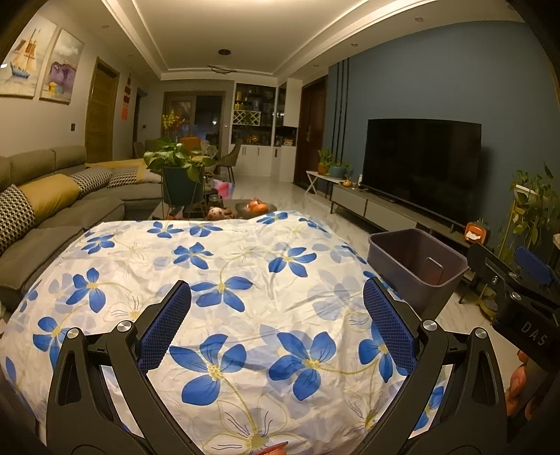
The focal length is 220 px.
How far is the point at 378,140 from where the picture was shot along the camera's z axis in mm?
2048

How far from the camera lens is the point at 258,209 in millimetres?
1063

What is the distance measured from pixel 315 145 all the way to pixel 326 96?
1.000m

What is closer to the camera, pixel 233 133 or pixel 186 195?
pixel 186 195

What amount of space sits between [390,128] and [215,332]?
2.337 metres

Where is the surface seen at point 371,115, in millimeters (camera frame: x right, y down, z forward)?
(1206, -1379, 2296)

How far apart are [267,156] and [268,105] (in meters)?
1.307

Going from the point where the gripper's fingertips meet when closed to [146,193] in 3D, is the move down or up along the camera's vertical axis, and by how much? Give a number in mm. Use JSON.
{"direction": "up", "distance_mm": 284}

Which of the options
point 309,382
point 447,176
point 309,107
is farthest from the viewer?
point 309,107

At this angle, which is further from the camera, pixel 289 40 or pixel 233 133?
pixel 233 133

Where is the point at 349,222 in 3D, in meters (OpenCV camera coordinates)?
(0.854, 0.000, 2.422)

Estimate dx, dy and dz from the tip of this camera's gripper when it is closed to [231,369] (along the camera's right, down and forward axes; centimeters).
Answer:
(-5.2, 13.1, 6.5)

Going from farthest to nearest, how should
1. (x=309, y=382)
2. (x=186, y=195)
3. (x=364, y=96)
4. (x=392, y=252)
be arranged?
(x=364, y=96) > (x=186, y=195) > (x=392, y=252) > (x=309, y=382)

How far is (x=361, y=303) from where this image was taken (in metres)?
0.302

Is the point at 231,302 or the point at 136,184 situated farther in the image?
the point at 136,184

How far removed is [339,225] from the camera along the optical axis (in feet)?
7.630

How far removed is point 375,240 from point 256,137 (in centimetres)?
495.7

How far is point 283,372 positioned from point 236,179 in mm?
4445

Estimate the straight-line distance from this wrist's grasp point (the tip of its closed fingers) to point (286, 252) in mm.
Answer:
308

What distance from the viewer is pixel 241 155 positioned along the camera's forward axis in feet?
16.070

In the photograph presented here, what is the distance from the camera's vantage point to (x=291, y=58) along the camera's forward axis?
10.476 ft

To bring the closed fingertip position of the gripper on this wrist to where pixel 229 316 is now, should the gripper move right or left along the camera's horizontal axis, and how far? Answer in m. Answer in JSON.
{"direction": "left", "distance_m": 0.068}

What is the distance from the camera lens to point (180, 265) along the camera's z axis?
36.3 cm

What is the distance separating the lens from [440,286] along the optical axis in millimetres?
291

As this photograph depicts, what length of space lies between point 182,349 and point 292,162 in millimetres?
4752

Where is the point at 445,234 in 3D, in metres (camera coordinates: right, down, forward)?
(1.202, 0.085, 1.173)

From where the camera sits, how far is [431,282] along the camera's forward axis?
48.0 centimetres
